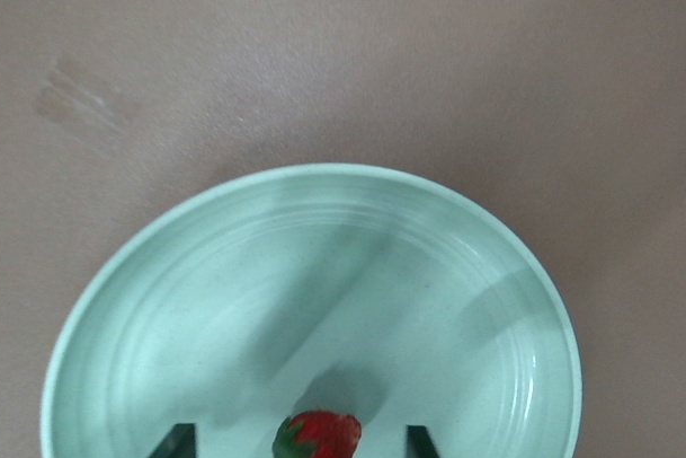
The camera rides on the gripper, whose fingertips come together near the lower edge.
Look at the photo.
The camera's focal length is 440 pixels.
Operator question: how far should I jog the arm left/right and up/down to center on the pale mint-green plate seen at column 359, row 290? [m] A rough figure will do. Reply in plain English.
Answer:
0.02 meters to the right and 0.06 meters up should do it.
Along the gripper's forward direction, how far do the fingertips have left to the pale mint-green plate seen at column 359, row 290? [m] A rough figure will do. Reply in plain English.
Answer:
The pale mint-green plate seen at column 359, row 290: 0.01 meters.
